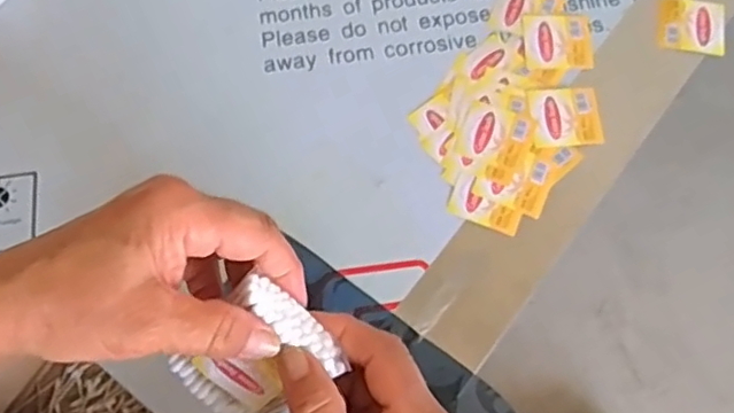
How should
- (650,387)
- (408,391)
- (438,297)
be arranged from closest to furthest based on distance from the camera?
(408,391) < (438,297) < (650,387)

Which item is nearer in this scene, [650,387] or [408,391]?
[408,391]

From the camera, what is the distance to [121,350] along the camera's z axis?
0.259 metres

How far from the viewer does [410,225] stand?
0.420 m

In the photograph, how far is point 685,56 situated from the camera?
45.1 cm

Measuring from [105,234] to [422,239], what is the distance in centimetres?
20.3

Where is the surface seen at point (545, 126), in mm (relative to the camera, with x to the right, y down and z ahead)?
(111, -50, 435)

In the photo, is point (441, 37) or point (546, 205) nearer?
point (546, 205)

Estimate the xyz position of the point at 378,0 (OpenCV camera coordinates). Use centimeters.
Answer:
(0.8, -13.8, 47.1)

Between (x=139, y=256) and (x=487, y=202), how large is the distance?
22.6 centimetres

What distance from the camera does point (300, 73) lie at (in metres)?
0.457

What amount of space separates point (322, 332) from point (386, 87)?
0.648ft

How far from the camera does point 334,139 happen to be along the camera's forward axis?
439mm

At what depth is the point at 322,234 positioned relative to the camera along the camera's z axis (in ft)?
1.374

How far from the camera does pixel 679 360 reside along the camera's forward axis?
830 millimetres

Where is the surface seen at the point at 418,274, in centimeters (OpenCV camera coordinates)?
(3.0, 4.0, 41.0)

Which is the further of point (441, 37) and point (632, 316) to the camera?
point (632, 316)

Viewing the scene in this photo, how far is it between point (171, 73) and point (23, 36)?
11.0 cm

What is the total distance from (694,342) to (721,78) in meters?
0.356

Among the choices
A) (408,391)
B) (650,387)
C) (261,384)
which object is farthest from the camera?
(650,387)

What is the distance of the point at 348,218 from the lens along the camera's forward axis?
1.386ft

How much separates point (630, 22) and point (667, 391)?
527mm

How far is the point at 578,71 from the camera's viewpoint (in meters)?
0.449
